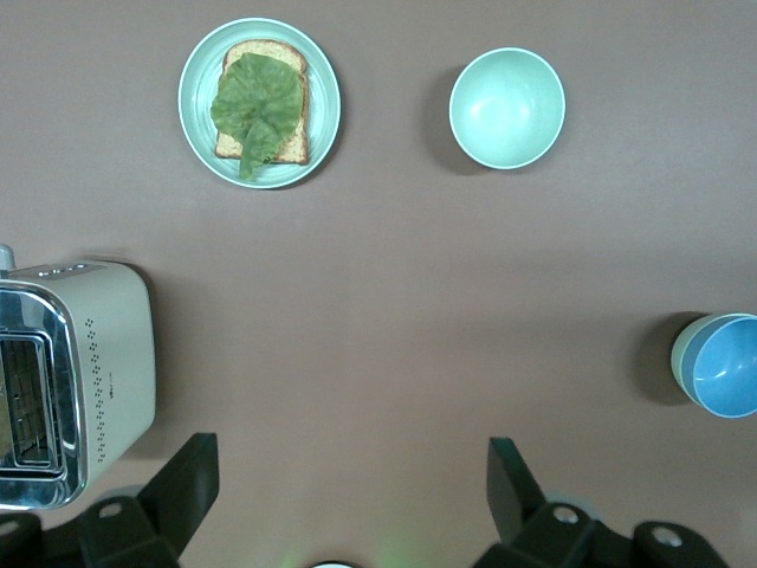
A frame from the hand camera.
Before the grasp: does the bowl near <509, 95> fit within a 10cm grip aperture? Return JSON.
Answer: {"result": false}
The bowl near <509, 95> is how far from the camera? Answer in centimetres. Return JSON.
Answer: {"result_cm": 56.9}
